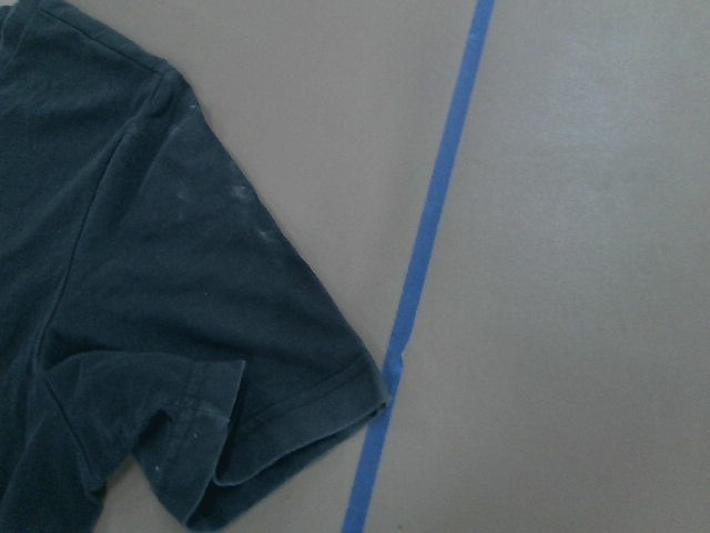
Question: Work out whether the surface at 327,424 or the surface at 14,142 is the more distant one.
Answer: the surface at 14,142

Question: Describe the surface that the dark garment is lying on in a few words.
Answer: A plain, light greyish-beige flat surface

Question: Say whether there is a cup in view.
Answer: No, there is no cup in view.

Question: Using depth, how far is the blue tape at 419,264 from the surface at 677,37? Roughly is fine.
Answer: 182 millimetres

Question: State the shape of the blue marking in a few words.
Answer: A long, narrow, straight strip

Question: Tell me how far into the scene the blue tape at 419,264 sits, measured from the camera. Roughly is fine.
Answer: 267 millimetres

